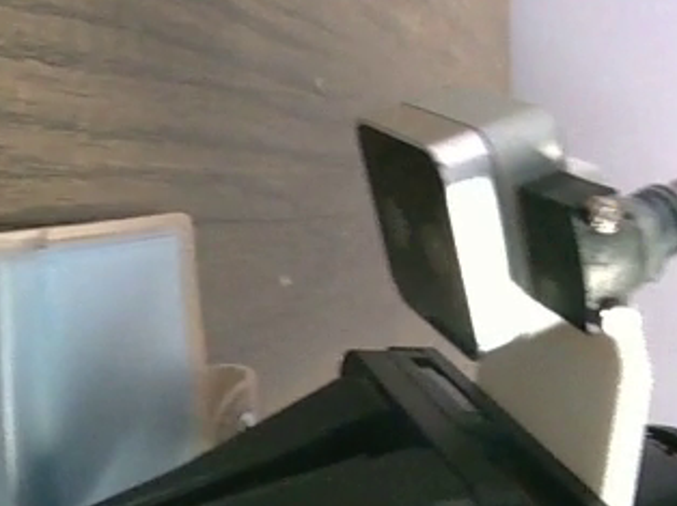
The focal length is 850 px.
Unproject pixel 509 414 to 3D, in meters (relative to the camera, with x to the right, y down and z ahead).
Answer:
(0.037, 0.035, 0.178)

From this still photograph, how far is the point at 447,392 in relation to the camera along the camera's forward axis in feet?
0.609

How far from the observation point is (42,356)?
0.155 meters

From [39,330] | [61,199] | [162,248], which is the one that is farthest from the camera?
[162,248]

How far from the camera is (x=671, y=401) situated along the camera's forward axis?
2.423 ft

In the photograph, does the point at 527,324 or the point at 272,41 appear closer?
the point at 527,324

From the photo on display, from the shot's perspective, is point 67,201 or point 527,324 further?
point 67,201

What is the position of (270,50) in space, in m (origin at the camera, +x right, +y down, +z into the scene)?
(-0.022, -0.064, 0.277)

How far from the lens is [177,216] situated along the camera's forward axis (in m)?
0.210

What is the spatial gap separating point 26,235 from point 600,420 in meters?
0.112

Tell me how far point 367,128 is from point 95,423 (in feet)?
0.264

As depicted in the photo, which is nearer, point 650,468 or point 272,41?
point 650,468

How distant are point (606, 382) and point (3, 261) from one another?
10.9cm

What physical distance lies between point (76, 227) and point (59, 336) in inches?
0.97

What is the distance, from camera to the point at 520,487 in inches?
5.95

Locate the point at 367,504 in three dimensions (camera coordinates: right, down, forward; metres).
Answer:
(0.005, 0.043, 0.141)

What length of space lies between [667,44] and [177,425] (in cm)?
65.3

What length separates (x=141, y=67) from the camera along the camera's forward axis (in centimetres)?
20.6

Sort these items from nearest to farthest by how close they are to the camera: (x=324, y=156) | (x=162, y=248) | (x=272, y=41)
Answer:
1. (x=162, y=248)
2. (x=272, y=41)
3. (x=324, y=156)

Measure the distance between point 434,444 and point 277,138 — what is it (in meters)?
0.148

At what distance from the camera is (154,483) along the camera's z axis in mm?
160

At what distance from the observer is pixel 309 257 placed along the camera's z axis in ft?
0.991

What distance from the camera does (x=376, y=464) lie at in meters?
0.152
